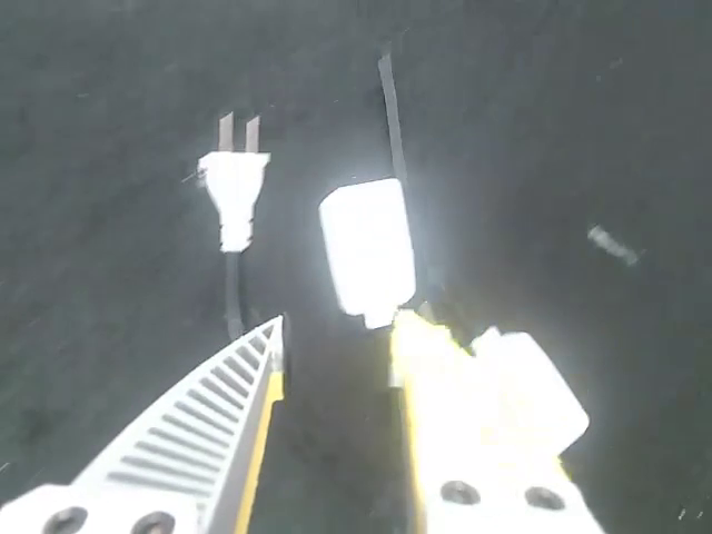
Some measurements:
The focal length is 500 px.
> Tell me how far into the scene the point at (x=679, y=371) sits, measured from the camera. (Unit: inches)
From where the picture was taken, the point at (x=679, y=371) is about 9.1 in away.
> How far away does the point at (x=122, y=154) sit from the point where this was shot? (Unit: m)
From where the picture was taken, the point at (x=122, y=154) is about 0.203 m away.
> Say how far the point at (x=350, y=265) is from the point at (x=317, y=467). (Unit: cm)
The distance from the point at (x=350, y=265) to the point at (x=317, y=467) is 8.3 cm.
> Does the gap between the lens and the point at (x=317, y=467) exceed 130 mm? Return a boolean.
True
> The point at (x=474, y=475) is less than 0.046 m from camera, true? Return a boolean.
False
